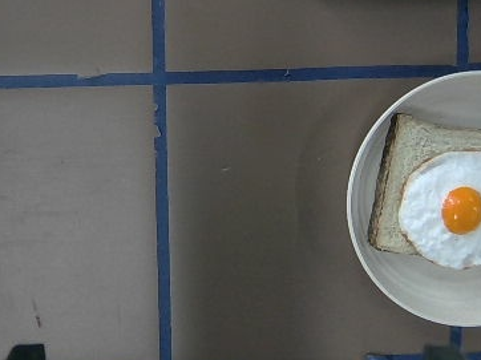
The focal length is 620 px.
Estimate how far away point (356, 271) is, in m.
0.502
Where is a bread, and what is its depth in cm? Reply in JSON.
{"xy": [415, 140], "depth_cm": 47.1}
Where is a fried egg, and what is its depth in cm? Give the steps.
Location: (460, 197)
Edge pixels: (457, 152), (457, 267)
Apparent size = 267 − 152 = 115 px
Actual size ≈ 9.0 cm
Depth = focal length × actual size ÷ apparent size = 620 × 9.0 ÷ 115 = 48.5 cm
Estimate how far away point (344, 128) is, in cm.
49.1
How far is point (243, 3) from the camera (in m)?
0.480
